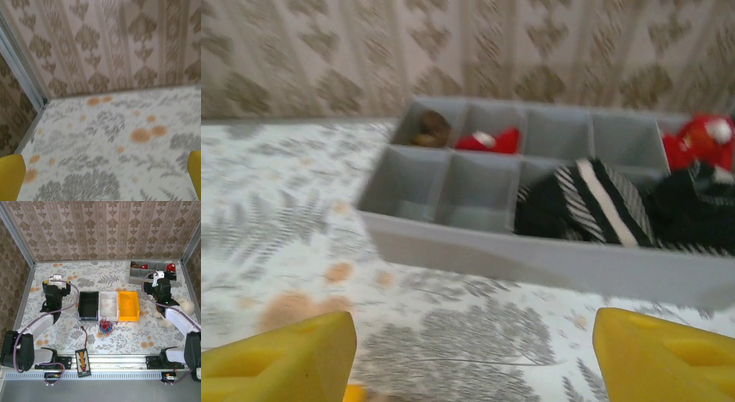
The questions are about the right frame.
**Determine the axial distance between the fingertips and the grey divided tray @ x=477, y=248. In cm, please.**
14.3cm or so.

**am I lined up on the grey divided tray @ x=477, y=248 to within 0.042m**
No.

